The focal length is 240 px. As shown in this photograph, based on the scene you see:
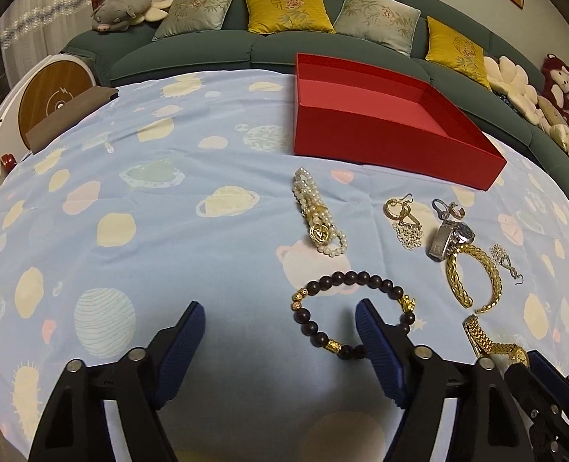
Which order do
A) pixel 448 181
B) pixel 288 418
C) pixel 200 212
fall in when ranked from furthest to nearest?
pixel 448 181 → pixel 200 212 → pixel 288 418

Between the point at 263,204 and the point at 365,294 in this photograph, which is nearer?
the point at 365,294

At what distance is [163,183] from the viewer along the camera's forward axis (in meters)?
0.182

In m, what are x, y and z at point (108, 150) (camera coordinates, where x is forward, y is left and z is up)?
(0.215, 0.203, 0.097)

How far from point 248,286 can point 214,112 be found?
22.8 centimetres

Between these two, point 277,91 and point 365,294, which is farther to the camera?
point 277,91

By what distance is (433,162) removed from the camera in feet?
0.641

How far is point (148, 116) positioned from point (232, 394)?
328 millimetres

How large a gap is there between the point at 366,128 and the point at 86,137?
14.04 inches

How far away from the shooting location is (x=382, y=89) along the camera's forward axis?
1.136ft

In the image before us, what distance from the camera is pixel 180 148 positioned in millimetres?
214

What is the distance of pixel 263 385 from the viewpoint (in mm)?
102

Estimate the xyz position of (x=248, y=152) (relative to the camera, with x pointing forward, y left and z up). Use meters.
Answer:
(0.212, 0.032, 0.072)

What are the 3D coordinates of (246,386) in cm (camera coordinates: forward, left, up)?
(10.1, 1.9, -7.7)

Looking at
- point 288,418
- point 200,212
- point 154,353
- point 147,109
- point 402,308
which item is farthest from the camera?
point 147,109

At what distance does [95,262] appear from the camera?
0.435ft

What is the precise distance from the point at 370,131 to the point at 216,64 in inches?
34.16

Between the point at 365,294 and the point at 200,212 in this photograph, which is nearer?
the point at 365,294

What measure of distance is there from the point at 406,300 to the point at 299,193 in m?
0.102

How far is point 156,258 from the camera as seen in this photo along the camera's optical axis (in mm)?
140

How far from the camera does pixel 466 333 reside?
118 mm

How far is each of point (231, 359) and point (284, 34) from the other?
3.817 feet

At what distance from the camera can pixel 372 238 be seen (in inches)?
6.34
